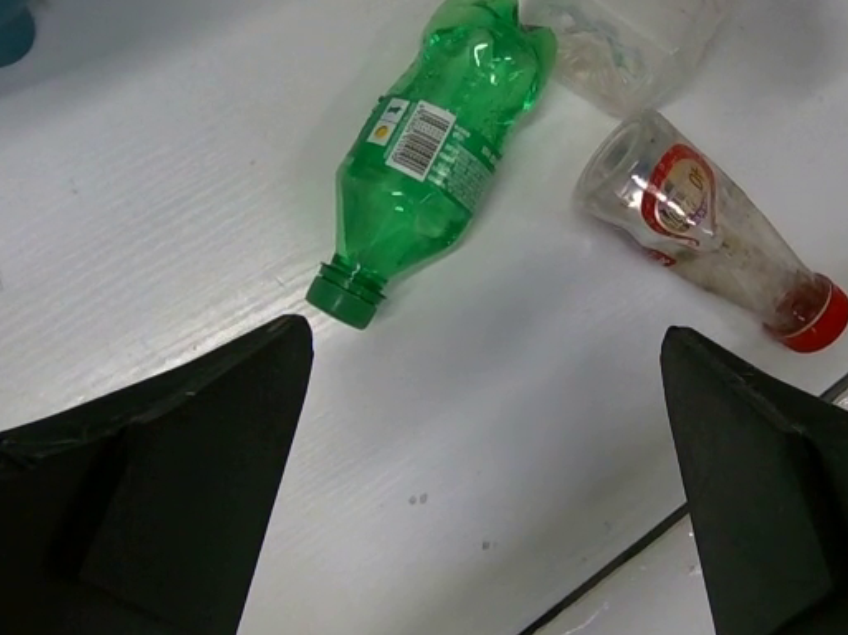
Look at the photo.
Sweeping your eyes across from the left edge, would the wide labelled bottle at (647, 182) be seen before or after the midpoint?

after

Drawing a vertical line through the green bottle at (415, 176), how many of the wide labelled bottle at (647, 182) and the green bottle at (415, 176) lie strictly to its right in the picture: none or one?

one

